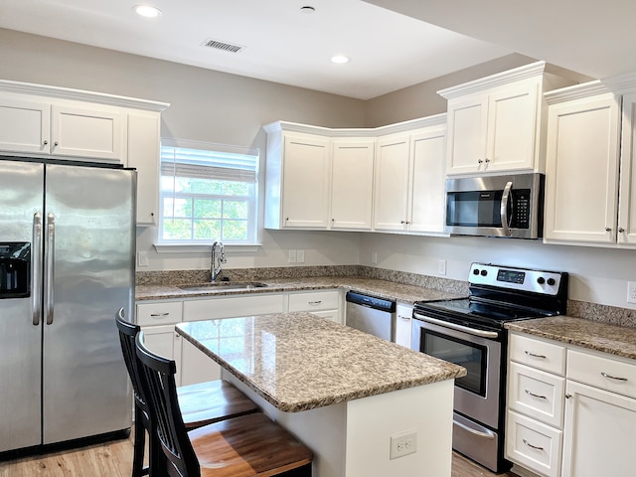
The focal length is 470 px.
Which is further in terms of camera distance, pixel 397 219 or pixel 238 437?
pixel 397 219

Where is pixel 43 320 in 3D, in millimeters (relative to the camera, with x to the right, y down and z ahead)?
(-1633, 487, 2820)

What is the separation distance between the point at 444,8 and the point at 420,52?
183 centimetres

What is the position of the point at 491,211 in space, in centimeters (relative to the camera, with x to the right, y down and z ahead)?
(114, -18, 311)

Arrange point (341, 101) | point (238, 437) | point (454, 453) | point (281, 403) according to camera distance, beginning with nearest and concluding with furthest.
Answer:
point (281, 403)
point (238, 437)
point (454, 453)
point (341, 101)

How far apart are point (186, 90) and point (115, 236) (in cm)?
156

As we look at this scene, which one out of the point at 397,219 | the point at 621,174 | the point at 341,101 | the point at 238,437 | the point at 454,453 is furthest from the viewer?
the point at 341,101

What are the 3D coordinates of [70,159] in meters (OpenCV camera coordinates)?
(-1.68, -0.53, 3.21)

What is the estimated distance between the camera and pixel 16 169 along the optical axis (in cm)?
272

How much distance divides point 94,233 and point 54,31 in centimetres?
151

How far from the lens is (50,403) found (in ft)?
9.39

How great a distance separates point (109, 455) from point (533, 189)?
3039 mm

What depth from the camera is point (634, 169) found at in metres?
2.48

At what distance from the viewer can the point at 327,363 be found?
178 centimetres

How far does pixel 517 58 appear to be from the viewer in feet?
11.3

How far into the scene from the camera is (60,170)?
111 inches

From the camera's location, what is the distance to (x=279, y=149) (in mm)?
4117

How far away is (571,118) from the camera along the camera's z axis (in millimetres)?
2734

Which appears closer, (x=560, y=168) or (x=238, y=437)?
(x=238, y=437)

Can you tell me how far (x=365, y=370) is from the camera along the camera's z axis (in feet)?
5.61

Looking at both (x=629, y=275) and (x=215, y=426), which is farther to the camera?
(x=629, y=275)

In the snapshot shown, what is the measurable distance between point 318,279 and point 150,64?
2317 mm

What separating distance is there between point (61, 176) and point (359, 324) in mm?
2415
